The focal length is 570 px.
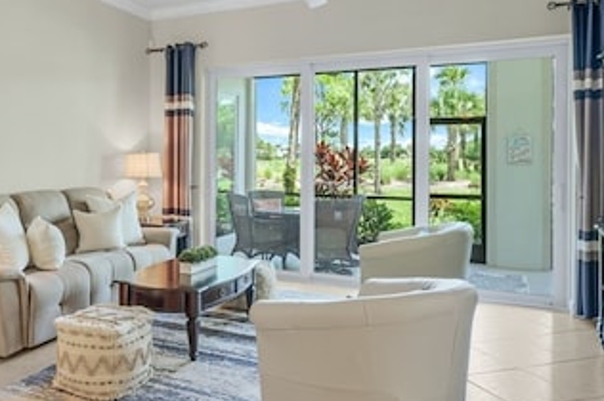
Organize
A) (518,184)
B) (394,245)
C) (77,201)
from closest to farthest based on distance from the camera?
1. (394,245)
2. (77,201)
3. (518,184)

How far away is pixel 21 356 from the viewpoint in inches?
138

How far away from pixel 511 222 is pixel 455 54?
1.72 metres

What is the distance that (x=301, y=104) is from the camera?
236 inches

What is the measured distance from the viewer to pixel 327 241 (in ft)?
19.9

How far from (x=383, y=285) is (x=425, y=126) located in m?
3.20

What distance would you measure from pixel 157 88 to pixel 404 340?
4.95 meters

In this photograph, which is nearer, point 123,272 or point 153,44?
point 123,272

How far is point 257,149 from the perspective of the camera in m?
6.29

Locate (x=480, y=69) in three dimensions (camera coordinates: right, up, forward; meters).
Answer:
(1.60, 1.22, 5.56)

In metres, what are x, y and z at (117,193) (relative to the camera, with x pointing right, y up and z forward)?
(-1.96, 0.07, 5.83)

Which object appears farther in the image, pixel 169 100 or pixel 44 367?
pixel 169 100

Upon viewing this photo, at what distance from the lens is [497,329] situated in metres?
4.74

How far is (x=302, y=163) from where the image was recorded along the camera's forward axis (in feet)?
19.7

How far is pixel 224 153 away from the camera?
21.0 ft

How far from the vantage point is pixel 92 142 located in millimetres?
5493

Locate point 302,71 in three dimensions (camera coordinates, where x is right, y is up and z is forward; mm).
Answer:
(-18, 1350, 5960)

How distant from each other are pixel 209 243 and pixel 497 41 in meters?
3.52

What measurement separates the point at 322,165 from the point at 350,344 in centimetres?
384

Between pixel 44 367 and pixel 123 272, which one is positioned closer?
pixel 44 367

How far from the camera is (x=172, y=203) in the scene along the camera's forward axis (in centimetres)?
617

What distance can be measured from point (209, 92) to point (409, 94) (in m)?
2.15

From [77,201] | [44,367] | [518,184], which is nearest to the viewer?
[44,367]
